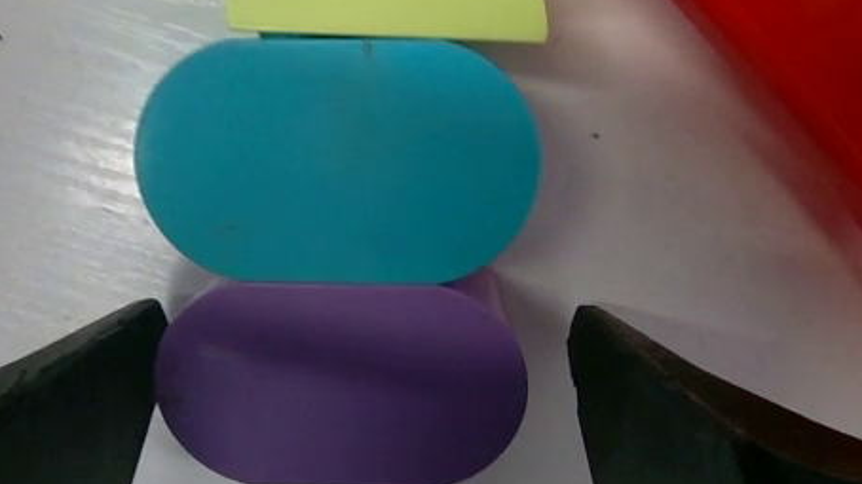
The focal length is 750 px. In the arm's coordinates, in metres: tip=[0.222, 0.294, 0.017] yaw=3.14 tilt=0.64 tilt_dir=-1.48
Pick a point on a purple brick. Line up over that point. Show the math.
Purple brick: pixel (338, 384)
Going straight down, the gripper lands at: (364, 324)
Gap right in the image: about -0.001 m
Gap up in the image: about -0.001 m
Image right, in the arm's axes = (cos(yaw), sin(yaw)) = (cos(3.14), sin(3.14)) = (-1.000, 0.002)
Image up, in the arm's axes = (-sin(yaw), cos(yaw)) = (-0.002, -1.000)
Move = gap right * image right + gap up * image up = -0.001 * (-1.000, 0.002) + (-0.001) * (-0.002, -1.000) = (0.001, 0.001) m
New position = tip + move = (0.222, 0.294) + (0.001, 0.001) = (0.223, 0.295) m
Length of the move = sqrt(0.001^2 + 0.001^2) = 0.001 m
Lined up before the move (within 0.02 m)? 0.001 < 0.02, so yes
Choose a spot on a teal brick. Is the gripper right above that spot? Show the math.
Teal brick: pixel (335, 160)
Going straight down, the gripper lands at: (364, 324)
Gap right in the image: about -0.001 m
Gap up in the image: about 0.036 m
Image right, in the arm's axes = (cos(yaw), sin(yaw)) = (cos(3.14), sin(3.14)) = (-1.000, 0.002)
Image up, in the arm's axes = (-sin(yaw), cos(yaw)) = (-0.002, -1.000)
Move = gap right * image right + gap up * image up = -0.001 * (-1.000, 0.002) + 0.036 * (-0.002, -1.000) = (0.001, -0.036) m
New position = tip + move = (0.222, 0.294) + (0.001, -0.036) = (0.223, 0.258) m
Length of the move = sqrt(0.001^2 + (-0.036)^2) = 0.036 m
Lined up (within 0.02 m)? 0.036 >= 0.02, so no
